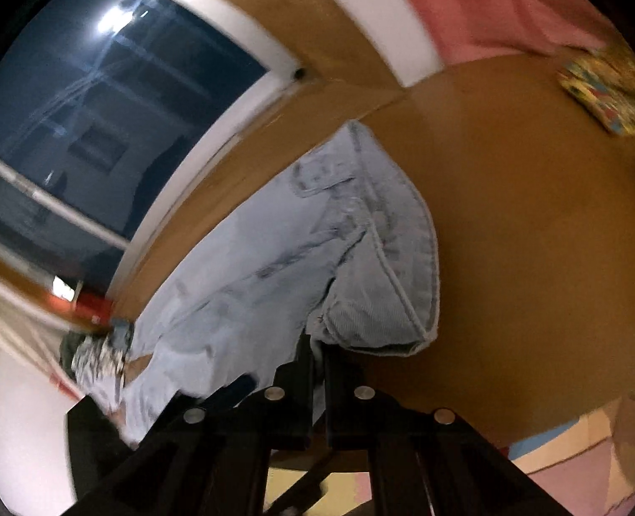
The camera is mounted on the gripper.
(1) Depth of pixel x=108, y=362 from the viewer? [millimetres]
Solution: 683
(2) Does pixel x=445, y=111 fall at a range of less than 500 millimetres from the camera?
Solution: Yes
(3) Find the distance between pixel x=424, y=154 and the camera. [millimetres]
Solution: 300
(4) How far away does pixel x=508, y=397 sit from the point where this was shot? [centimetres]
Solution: 15
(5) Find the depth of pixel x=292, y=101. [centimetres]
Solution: 47
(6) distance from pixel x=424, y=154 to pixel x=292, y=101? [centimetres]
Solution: 32
